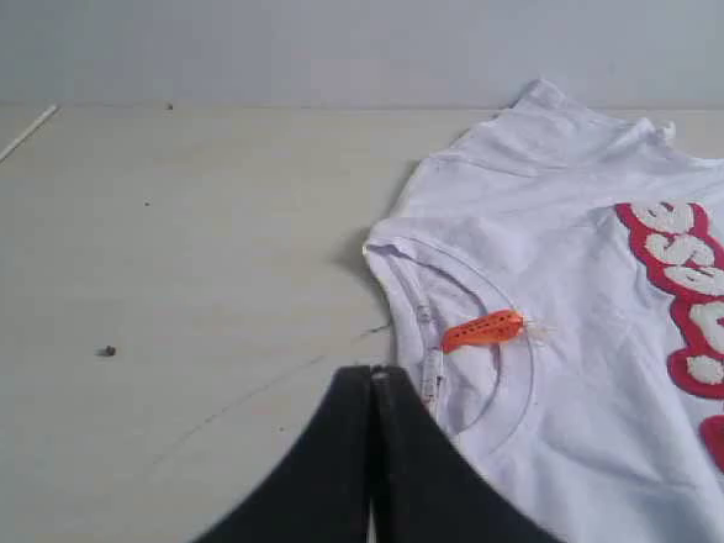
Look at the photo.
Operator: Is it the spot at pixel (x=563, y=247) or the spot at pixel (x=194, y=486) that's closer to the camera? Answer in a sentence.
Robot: The spot at pixel (x=194, y=486) sits closer.
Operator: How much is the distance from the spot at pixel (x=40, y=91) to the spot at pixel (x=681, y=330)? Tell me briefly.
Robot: About 670 mm.
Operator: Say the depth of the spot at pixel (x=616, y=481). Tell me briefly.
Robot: 297 mm or so.
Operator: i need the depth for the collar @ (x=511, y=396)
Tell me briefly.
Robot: Somewhere near 338 mm.
